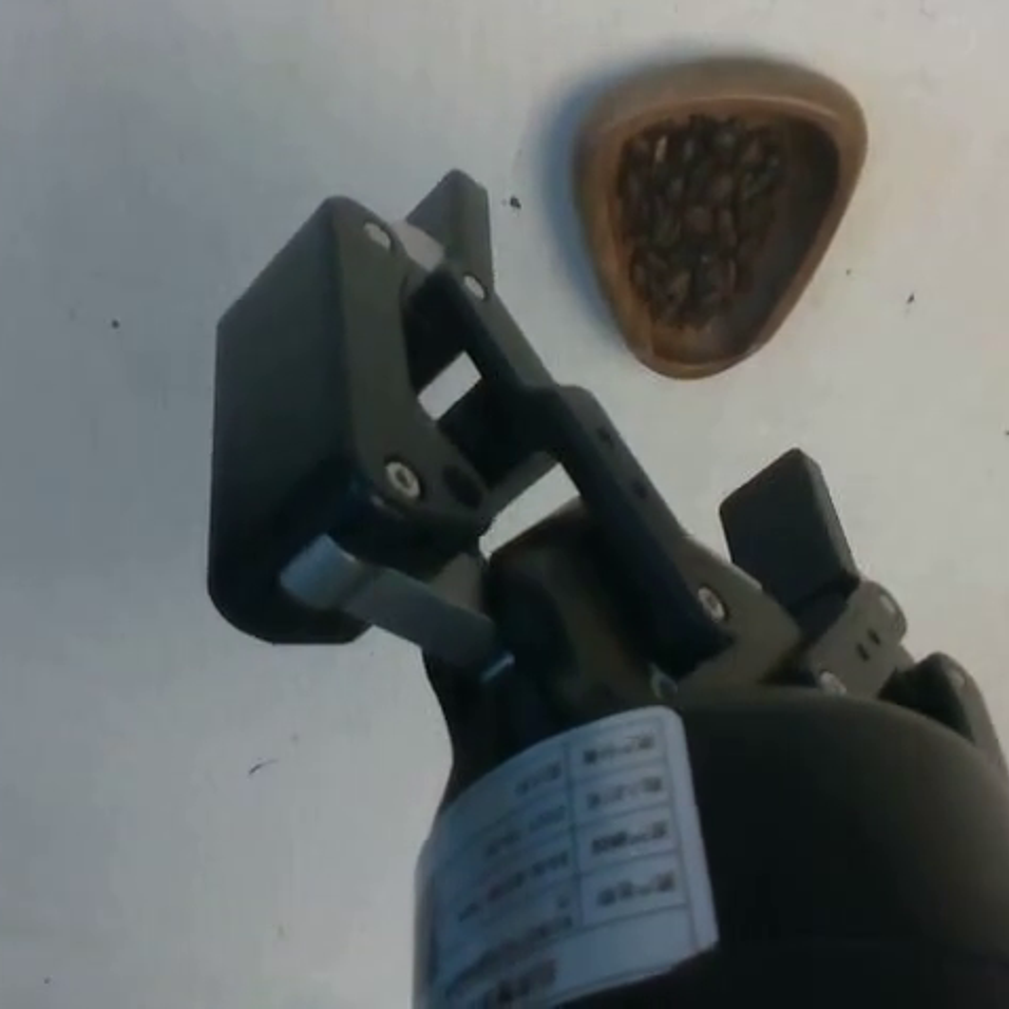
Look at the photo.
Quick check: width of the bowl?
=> 6.9 centimetres
